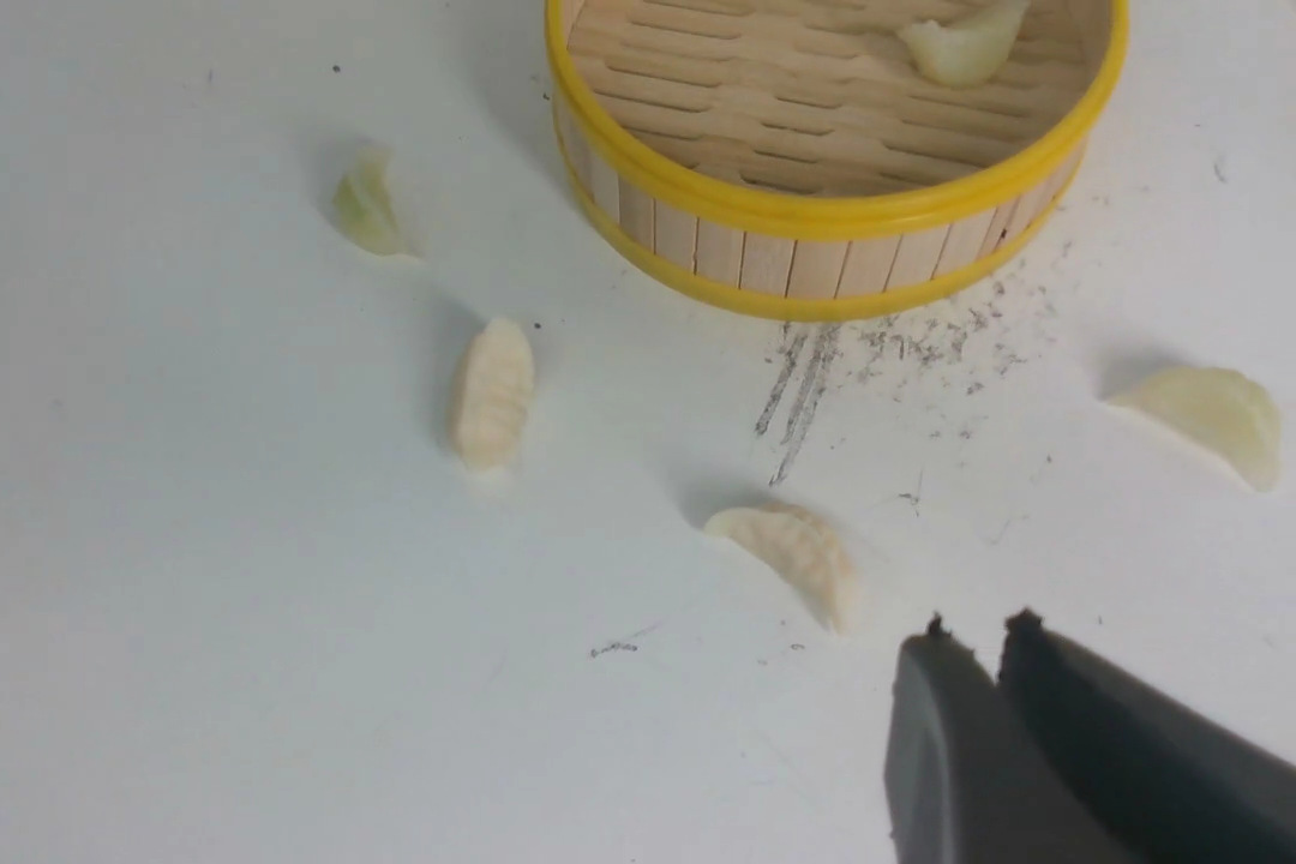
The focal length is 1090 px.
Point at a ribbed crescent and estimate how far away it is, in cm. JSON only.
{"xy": [792, 558], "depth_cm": 37.8}
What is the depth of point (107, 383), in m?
0.458
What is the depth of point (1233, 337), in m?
0.412
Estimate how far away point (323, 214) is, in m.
0.486
